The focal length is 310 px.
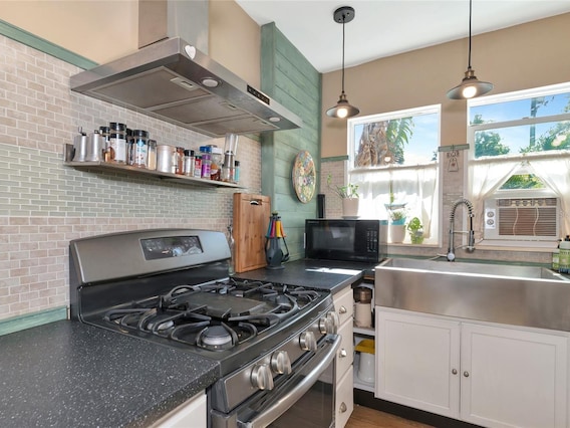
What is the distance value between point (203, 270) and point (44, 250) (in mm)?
688

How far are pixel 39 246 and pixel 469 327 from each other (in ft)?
6.89

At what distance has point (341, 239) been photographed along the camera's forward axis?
8.25 ft

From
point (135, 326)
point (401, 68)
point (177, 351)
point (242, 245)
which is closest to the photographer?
point (177, 351)

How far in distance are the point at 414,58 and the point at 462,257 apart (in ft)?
5.59

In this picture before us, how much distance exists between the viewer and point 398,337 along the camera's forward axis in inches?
77.4

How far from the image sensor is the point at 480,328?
177cm

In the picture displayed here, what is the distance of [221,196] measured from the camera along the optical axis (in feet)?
6.08

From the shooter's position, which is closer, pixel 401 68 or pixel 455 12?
pixel 455 12

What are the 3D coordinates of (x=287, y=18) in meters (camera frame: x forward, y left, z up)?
(2.16, -0.01, 1.37)

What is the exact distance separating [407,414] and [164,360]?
187cm

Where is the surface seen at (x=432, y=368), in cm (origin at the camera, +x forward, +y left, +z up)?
(188, -88, -92)

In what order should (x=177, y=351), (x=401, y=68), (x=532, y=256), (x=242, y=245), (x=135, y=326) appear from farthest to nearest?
1. (x=401, y=68)
2. (x=532, y=256)
3. (x=242, y=245)
4. (x=135, y=326)
5. (x=177, y=351)

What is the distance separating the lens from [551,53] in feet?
7.44

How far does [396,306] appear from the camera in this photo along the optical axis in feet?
6.48

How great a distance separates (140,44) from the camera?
50.9 inches

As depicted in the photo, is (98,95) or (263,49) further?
(263,49)

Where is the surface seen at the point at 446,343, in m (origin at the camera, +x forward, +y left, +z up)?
(1.85, -0.94, -0.76)

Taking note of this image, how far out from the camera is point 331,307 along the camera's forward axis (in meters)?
1.45

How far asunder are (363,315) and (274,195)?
1058mm

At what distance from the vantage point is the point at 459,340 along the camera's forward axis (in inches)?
71.6

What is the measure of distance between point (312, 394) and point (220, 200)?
1130 mm

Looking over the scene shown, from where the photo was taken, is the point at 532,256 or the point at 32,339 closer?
the point at 32,339
